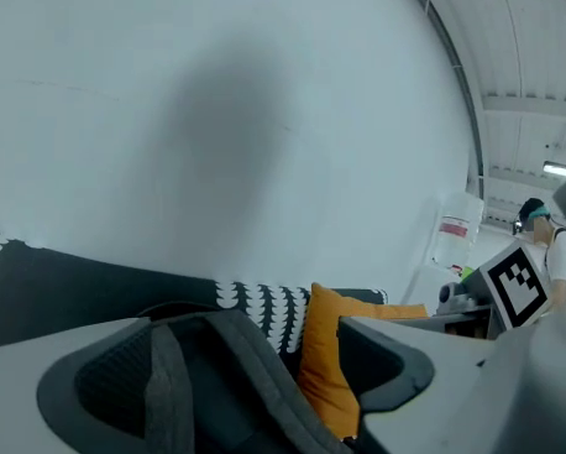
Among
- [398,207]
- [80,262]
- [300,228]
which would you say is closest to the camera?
[80,262]

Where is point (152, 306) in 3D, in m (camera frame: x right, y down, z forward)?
(-0.216, 0.136, 0.254)

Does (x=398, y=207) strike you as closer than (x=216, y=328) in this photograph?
No

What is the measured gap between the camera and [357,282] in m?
0.701

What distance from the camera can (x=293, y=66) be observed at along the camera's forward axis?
1.189 feet

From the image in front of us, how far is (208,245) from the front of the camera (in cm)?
35.0

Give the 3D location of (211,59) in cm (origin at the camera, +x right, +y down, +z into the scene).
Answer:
(-12.3, -32.1, 26.8)

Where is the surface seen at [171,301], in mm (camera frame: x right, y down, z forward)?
(-192, 132, 277)

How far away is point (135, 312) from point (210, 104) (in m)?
0.395

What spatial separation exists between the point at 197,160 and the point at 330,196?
35.1 centimetres

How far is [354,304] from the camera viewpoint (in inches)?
17.95

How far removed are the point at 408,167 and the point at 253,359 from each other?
91.0 cm

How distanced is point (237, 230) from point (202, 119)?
0.230 m

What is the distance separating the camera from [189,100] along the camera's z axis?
0.882 feet

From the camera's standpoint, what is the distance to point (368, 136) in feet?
1.818

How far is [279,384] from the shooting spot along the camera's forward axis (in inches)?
8.74

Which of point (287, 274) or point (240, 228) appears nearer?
point (240, 228)

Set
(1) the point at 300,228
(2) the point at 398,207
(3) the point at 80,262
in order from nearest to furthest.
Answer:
(3) the point at 80,262, (1) the point at 300,228, (2) the point at 398,207

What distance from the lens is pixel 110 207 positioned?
0.766 feet

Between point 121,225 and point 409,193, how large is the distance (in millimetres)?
1040

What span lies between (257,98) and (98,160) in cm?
32.2

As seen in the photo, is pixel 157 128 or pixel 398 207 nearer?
pixel 157 128

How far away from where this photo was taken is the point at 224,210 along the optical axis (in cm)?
35.4
